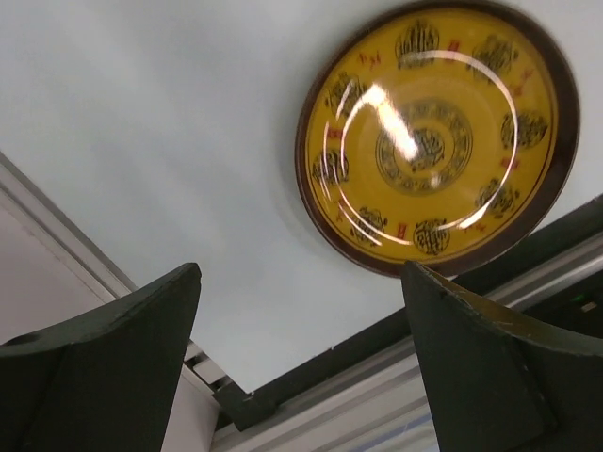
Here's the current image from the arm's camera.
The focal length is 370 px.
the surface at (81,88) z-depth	20 cm.
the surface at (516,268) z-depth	25 cm.
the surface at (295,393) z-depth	29 cm.
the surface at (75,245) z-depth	24 cm.
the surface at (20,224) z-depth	23 cm.
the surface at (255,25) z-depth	19 cm.
